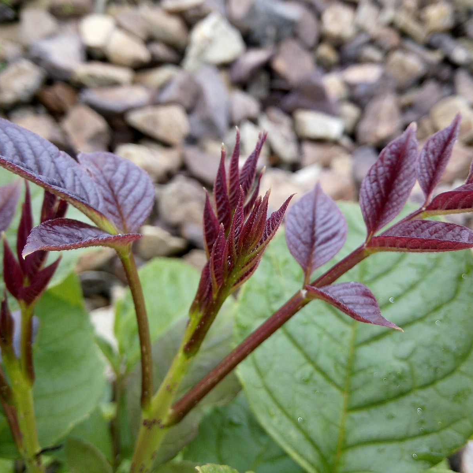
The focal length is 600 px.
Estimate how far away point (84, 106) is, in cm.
40.6
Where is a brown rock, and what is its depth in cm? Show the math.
Position in the image: (161, 122)
Endpoints: (124, 115), (189, 128)
Apparent span = sqrt((189 - 124)^2 + (128 - 115)^2) = 66 px
Physical span ≈ 4.6 cm
Depth = focal length * physical span / apparent span = 600 * 4.6 / 66 = 41.8 cm
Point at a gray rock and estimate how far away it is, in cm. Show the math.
Position in the image: (210, 105)
Endpoints: (210, 137), (211, 66)
Apparent span = sqrt((211 - 210)^2 + (137 - 66)^2) = 71 px
Physical span ≈ 5.1 cm
Depth = focal length * physical span / apparent span = 600 * 5.1 / 71 = 43.1 cm
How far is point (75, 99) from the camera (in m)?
0.411
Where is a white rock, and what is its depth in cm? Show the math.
Position in the image: (213, 43)
Endpoints: (183, 62), (237, 30)
Apparent span = sqrt((237 - 183)^2 + (62 - 30)^2) = 63 px
Physical span ≈ 4.7 cm
Depth = focal length * physical span / apparent span = 600 * 4.7 / 63 = 44.8 cm
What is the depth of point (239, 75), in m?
0.452
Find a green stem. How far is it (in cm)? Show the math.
Position in the image: (142, 324)
Endpoints: (127, 244), (148, 407)
Apparent span = sqrt((148 - 127)^2 + (407 - 244)^2) = 164 px
Physical span ≈ 4.2 cm
Depth = focal length * physical span / apparent span = 600 * 4.2 / 164 = 15.4 cm
